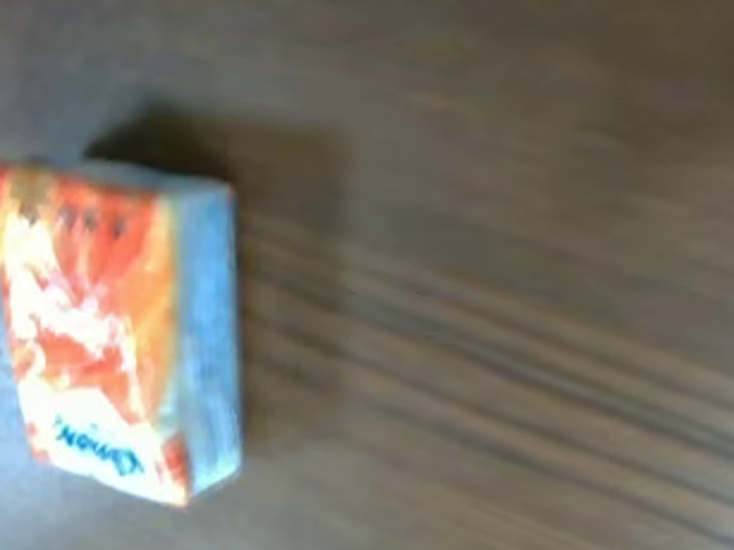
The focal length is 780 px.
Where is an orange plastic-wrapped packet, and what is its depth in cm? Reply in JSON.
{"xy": [113, 230], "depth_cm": 15.9}
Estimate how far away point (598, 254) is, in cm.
15.4
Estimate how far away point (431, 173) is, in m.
0.160
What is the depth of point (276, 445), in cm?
20.1
